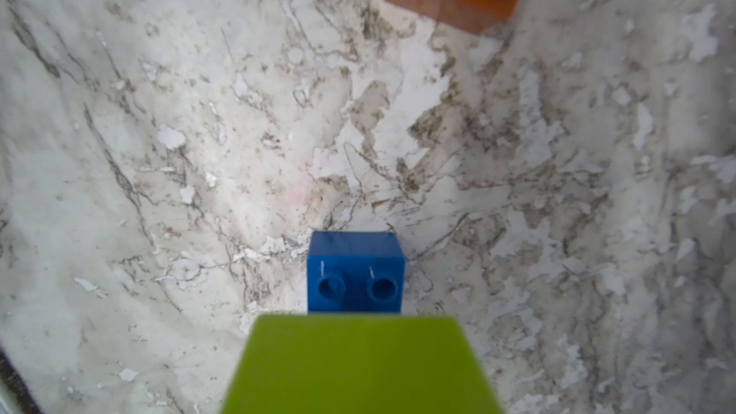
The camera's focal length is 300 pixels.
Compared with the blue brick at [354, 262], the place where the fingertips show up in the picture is lower.
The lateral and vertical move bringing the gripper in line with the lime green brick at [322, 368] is 0.4 centimeters left and 4.1 centimeters up.
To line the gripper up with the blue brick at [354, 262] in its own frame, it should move 0.4 centimeters right and 3.2 centimeters up.
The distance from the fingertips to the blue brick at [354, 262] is 3.6 centimeters.
